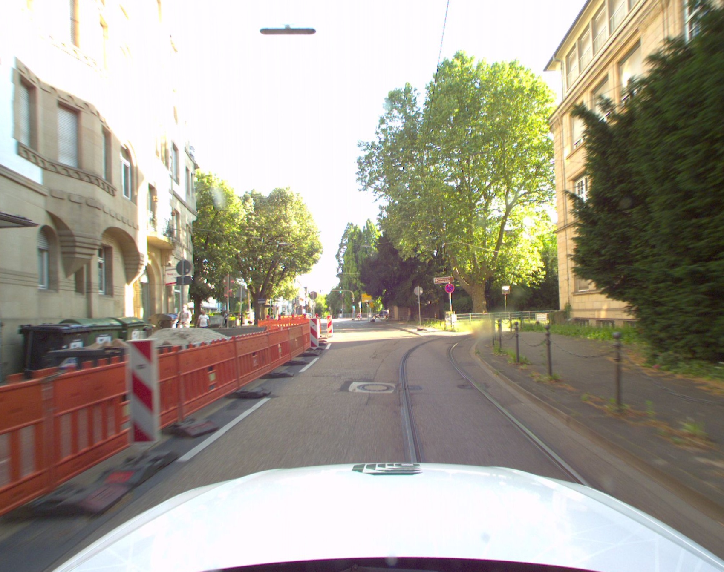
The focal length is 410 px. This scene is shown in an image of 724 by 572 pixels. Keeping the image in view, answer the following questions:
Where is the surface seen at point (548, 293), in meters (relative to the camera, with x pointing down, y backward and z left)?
(0.75, -40.07, -18.52)

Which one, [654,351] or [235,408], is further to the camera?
[654,351]

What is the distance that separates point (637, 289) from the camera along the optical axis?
29.4 ft

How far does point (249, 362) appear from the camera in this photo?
28.0 ft

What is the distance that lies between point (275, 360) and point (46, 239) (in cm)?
807

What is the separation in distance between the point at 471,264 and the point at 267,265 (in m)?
23.5

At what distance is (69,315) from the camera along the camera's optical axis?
13.3 metres

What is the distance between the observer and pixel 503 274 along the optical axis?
41.5 metres

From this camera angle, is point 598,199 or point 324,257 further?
point 324,257

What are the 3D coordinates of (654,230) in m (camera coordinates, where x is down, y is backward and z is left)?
(-1.06, -7.78, -5.67)

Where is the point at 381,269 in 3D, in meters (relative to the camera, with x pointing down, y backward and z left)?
(-1.70, -45.72, -2.25)

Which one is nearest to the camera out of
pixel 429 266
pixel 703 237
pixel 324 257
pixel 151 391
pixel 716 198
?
pixel 151 391

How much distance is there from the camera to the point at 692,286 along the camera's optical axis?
664 centimetres

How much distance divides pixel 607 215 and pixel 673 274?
2.82 metres

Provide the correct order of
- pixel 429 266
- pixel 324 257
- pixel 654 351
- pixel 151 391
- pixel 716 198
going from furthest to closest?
1. pixel 324 257
2. pixel 429 266
3. pixel 654 351
4. pixel 716 198
5. pixel 151 391

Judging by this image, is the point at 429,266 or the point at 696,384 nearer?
the point at 696,384

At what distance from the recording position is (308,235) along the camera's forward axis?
51136mm

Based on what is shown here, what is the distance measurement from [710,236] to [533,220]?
30.7m

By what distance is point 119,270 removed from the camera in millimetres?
16835

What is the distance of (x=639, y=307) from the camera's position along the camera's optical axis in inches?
343

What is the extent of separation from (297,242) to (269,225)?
3717mm

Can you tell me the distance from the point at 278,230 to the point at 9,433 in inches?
1807

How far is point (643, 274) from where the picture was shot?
26.1 ft
